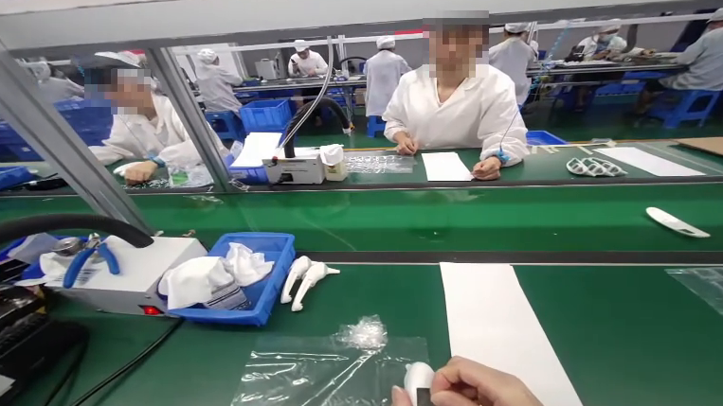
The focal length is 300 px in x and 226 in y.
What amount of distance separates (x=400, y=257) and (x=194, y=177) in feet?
2.511

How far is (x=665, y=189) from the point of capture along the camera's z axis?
2.481 ft

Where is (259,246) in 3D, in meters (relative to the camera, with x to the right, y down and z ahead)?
(-0.195, 0.111, 0.554)

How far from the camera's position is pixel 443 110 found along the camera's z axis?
1.027 meters

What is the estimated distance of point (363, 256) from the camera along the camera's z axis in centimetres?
54.6

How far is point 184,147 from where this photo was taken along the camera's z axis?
997 millimetres

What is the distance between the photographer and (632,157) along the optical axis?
3.071ft

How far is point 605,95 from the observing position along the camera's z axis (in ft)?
14.542

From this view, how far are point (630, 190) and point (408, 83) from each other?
780mm

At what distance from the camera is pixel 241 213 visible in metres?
0.951

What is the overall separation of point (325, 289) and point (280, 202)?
1.678 feet

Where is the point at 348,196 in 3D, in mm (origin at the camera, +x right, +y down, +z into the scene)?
(-41, -26, 970)

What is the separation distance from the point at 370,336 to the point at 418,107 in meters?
0.960

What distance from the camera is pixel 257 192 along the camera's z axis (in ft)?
2.895

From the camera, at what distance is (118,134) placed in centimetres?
129.5

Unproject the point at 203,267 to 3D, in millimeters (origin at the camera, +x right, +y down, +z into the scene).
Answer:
(-205, 112, 371)

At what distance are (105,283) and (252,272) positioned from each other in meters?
0.200
